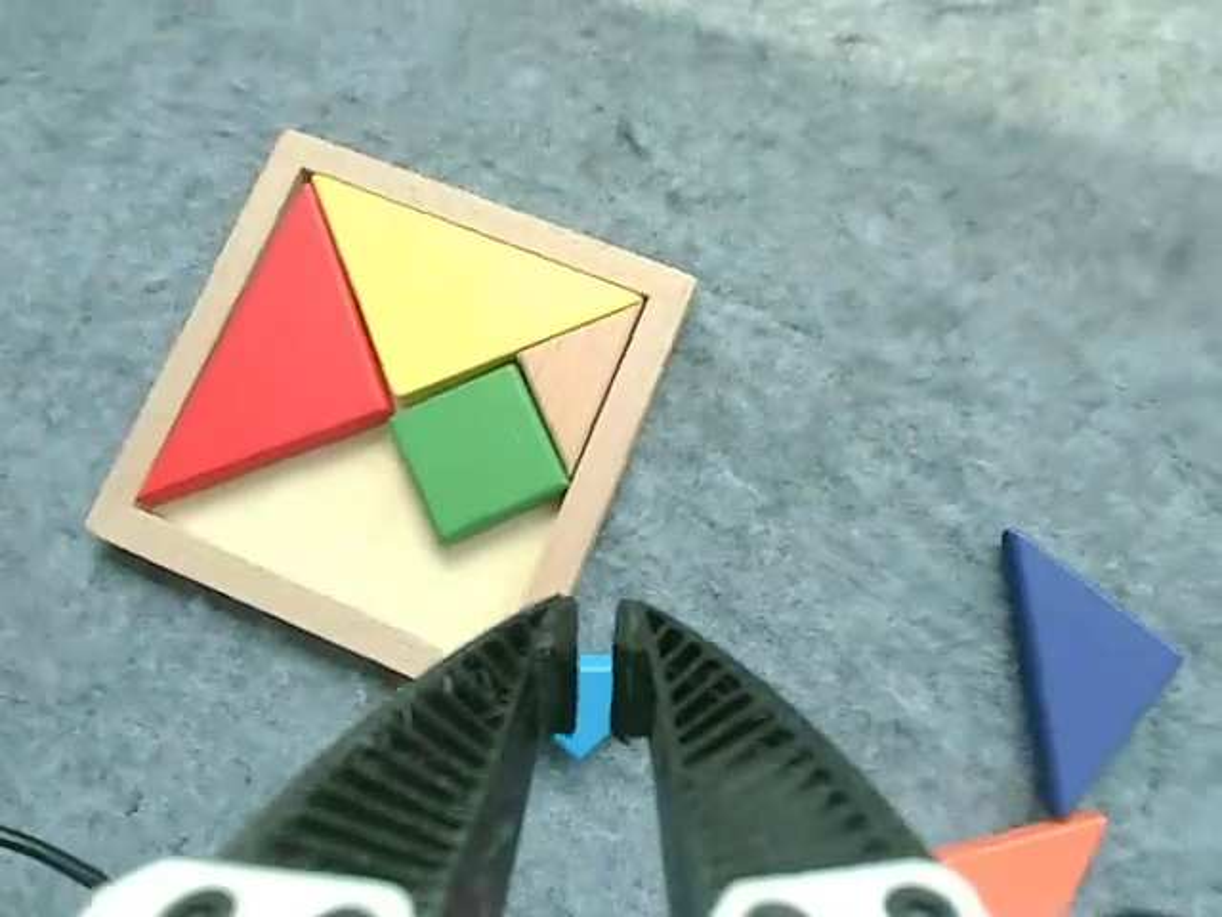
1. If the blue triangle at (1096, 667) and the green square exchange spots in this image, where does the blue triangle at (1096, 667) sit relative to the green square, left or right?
left
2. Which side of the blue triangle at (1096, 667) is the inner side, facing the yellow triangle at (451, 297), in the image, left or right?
left
